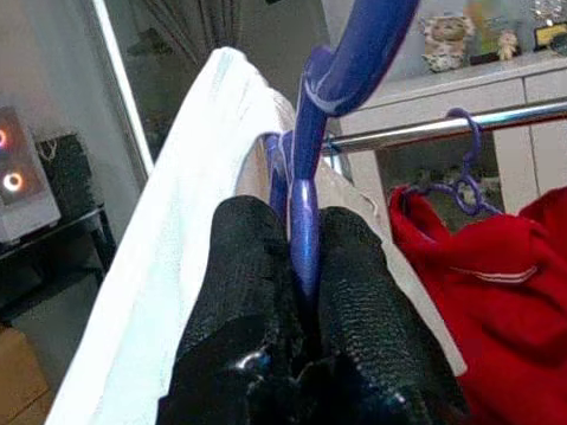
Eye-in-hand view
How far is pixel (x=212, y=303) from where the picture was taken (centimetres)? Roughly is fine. ~7 cm
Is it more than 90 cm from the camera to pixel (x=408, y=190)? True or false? False
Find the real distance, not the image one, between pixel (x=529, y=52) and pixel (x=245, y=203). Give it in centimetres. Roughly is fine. ~131 cm
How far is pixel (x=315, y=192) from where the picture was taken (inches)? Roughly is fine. ~3 in
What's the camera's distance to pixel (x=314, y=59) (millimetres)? ~69 mm
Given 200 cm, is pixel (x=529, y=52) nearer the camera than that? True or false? True
